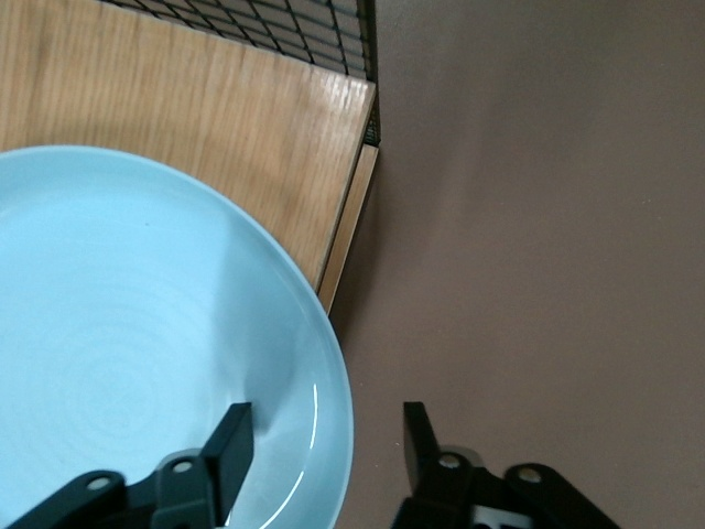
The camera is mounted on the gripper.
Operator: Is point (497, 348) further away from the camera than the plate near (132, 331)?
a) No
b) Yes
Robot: b) Yes
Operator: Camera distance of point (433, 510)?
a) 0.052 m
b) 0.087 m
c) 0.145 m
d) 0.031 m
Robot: b) 0.087 m
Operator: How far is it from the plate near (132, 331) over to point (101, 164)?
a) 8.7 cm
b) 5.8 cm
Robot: b) 5.8 cm
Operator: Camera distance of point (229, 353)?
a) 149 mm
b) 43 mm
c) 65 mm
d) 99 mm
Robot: a) 149 mm
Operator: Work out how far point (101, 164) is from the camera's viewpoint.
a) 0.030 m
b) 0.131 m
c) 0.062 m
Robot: b) 0.131 m
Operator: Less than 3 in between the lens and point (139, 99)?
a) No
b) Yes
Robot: a) No
